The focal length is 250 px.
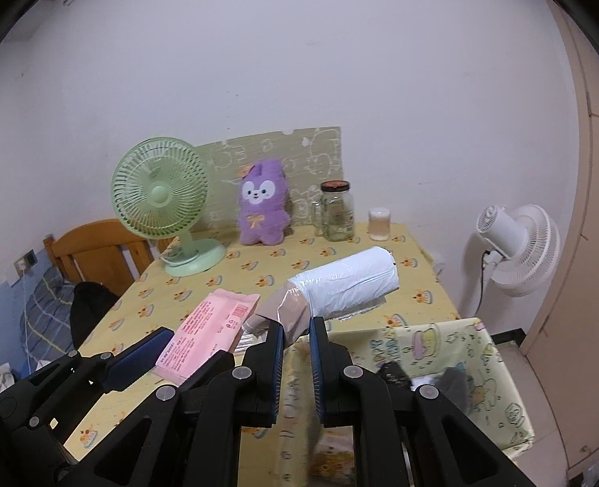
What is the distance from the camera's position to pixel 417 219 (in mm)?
701

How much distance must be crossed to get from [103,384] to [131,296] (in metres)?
0.51

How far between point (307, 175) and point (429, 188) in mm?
367

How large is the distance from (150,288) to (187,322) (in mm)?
465

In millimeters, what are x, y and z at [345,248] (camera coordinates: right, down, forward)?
(111, 12, 584)

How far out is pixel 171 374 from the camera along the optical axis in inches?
4.38

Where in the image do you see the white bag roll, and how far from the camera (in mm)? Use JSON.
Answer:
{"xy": [345, 284], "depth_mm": 126}

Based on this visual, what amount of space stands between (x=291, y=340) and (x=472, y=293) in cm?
99.0

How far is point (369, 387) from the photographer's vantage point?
6.8 centimetres

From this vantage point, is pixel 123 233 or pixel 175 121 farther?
pixel 123 233

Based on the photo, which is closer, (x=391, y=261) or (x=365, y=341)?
(x=391, y=261)

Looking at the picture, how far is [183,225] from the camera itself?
501 mm

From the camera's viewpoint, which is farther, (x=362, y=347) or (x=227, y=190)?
(x=227, y=190)

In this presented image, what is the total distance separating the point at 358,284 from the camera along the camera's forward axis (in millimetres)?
128

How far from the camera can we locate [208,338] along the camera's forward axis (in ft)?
0.45

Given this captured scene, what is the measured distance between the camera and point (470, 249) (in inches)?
28.41

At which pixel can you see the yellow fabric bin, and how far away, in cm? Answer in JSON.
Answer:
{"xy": [476, 347], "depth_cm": 18.8}

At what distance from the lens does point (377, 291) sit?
131 mm

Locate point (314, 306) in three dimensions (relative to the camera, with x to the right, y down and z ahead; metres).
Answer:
(0.008, 0.032, 0.121)
